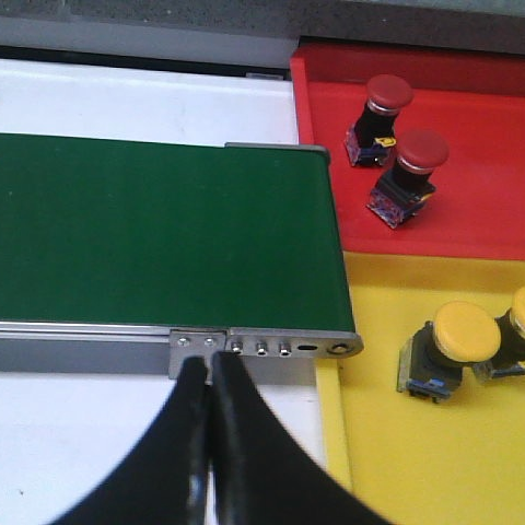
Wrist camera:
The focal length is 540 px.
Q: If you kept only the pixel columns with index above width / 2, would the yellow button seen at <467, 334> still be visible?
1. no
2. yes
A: 2.
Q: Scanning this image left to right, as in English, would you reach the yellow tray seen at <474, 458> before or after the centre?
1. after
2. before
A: 1.
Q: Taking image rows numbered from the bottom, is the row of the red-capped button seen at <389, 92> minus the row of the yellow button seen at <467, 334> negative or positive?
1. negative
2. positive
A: 2.
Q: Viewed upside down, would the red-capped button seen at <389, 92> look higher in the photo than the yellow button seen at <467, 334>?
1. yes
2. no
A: 2.
